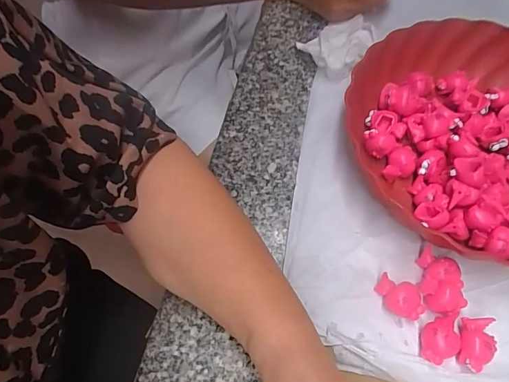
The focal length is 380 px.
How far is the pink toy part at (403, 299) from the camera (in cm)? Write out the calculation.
Endpoints: (375, 285), (425, 310)
Real size ~ 4.1 cm
Apparent size = sqrt((425 - 375)**2 + (310 - 285)**2) = 56 px
Depth = focal length * real size / apparent size = 380 * 4.1 / 56 = 27.8 cm
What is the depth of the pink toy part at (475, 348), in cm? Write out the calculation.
Endpoints: (476, 318), (476, 373)
Real size ~ 3.9 cm
Apparent size = 373 - 318 = 55 px
Depth = focal length * real size / apparent size = 380 * 3.9 / 55 = 26.9 cm
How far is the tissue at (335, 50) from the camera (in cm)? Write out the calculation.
Endpoints: (362, 14), (316, 65)
Real size ~ 7.2 cm
Apparent size = sqrt((362 - 316)**2 + (65 - 14)**2) = 69 px
Depth = focal length * real size / apparent size = 380 * 7.2 / 69 = 39.7 cm
